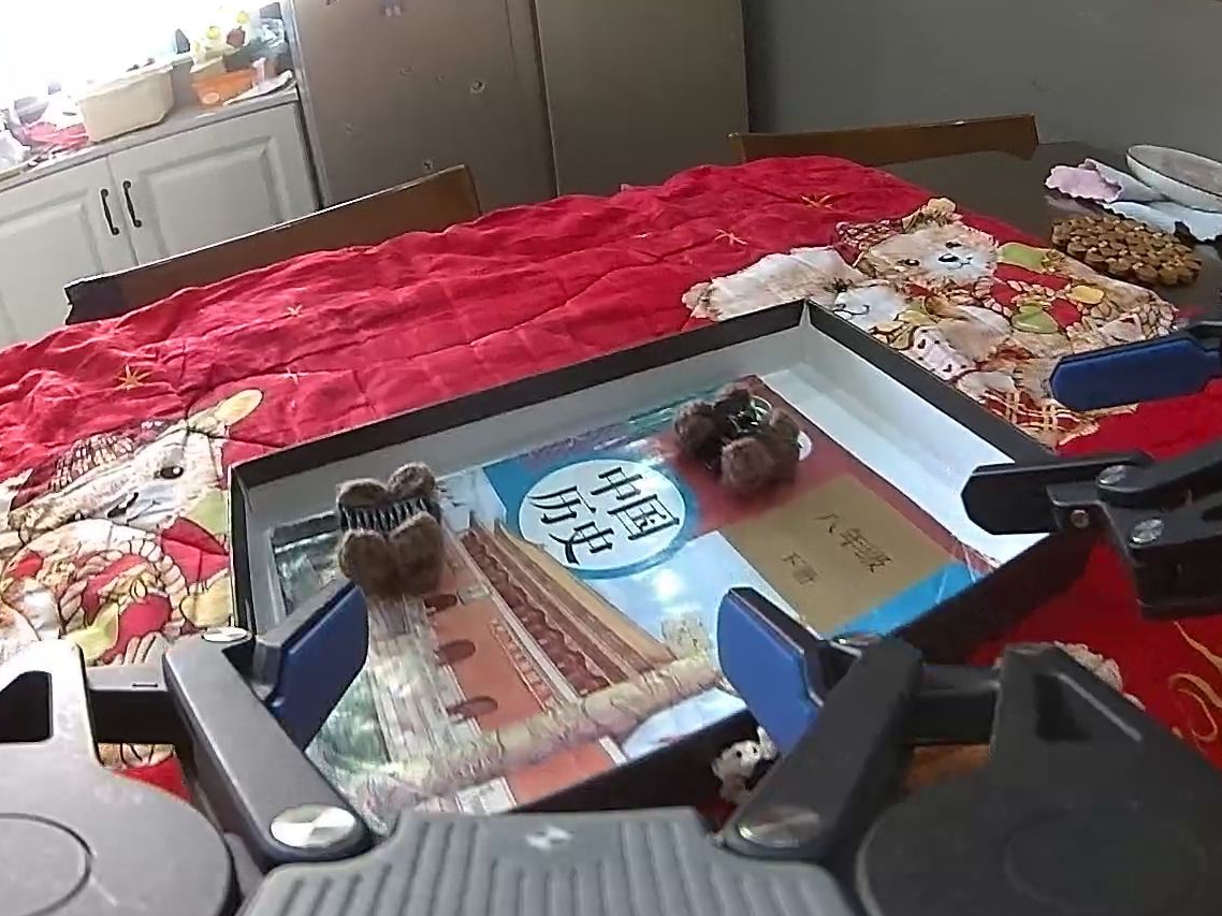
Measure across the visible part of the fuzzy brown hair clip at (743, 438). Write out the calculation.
True size ≈ 5.4 cm
Endpoints: (702, 400), (789, 480)
Apparent size = √((789 − 702)² + (480 − 400)²) = 118 px
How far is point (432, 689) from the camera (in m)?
0.274
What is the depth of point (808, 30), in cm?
145.1
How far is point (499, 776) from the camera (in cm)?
23.9
